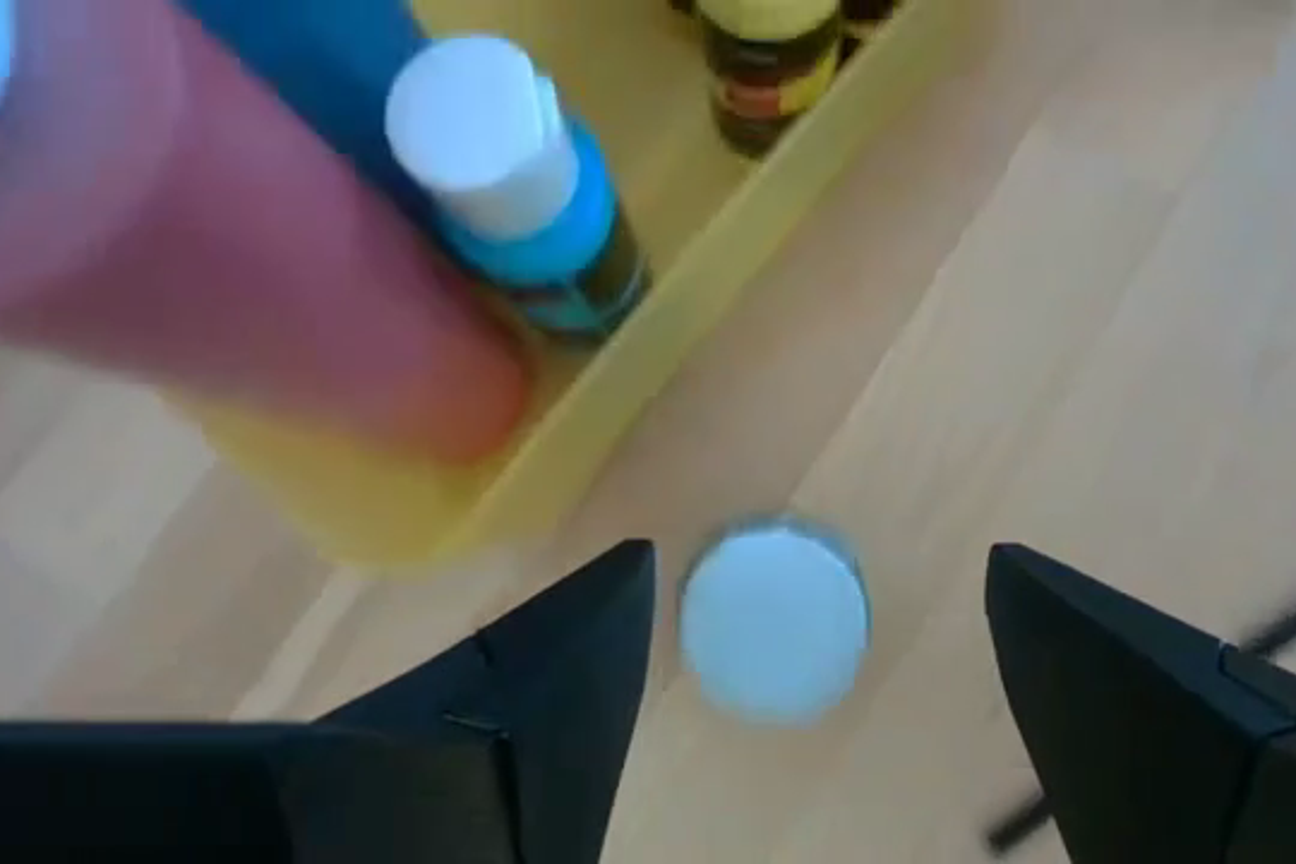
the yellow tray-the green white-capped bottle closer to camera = the green white-capped bottle
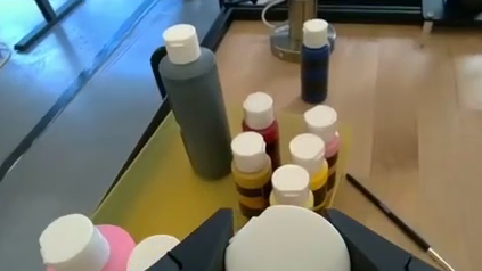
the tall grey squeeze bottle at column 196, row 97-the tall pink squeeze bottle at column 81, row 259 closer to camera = the tall pink squeeze bottle
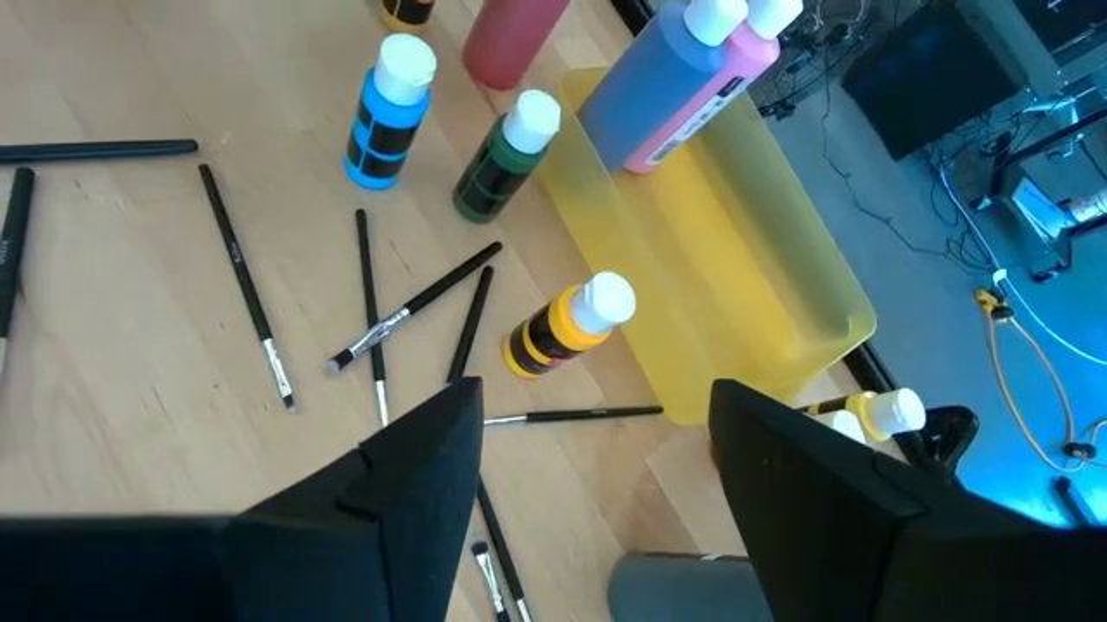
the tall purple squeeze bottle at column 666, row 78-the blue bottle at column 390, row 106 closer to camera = the blue bottle
